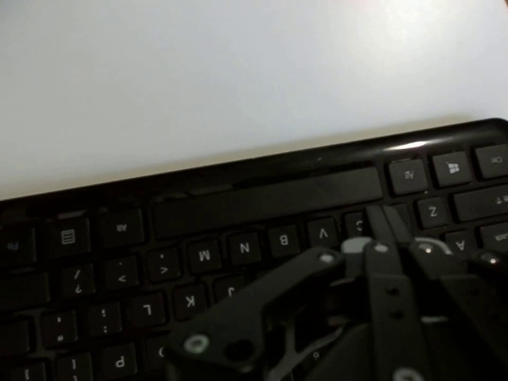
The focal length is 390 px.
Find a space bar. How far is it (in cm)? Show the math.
Pixel: (268, 202)
Edges: (156, 222), (379, 181)
Span in pixels = √((379 - 156)² + (222 - 181)²) = 227 px
Real span ≈ 11.0 cm
Depth = focal length · real span / span in pixels = 390 · 11.0 / 227 = 18.9 cm
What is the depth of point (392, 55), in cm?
22.2
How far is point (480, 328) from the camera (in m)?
0.08
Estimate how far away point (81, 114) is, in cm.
20.3
